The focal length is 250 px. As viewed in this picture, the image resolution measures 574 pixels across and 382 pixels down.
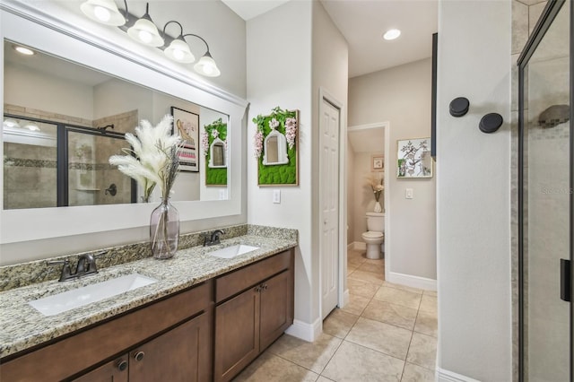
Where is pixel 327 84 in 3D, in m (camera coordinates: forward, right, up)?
(2.39, 0.39, 1.02)

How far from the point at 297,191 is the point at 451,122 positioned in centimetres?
120

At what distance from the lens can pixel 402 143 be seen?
3299mm

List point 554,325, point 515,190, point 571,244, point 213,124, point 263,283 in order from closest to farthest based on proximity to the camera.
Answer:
1. point 571,244
2. point 554,325
3. point 515,190
4. point 263,283
5. point 213,124

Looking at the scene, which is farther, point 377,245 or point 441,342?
point 377,245

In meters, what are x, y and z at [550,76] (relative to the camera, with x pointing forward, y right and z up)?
(1.06, 1.12, 0.48)

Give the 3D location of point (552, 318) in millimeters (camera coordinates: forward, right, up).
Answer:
(1056, 1122, -539)

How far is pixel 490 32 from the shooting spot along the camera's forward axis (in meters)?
1.45

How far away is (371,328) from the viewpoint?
2283mm

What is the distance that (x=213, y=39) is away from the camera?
6.97 ft

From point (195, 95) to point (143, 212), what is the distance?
98cm

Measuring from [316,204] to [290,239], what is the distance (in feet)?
1.27

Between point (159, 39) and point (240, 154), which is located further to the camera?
point (240, 154)

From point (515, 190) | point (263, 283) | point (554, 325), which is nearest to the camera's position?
point (554, 325)

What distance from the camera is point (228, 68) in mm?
2270

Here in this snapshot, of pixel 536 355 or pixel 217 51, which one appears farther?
pixel 217 51

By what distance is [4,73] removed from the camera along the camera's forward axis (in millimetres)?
1139

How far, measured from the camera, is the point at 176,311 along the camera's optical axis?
3.96ft

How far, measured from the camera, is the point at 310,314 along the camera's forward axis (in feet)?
7.00

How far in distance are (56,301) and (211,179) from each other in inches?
48.2

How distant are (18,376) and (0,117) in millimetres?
1067

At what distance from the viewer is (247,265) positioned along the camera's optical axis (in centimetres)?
164

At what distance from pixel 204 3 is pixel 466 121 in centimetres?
214
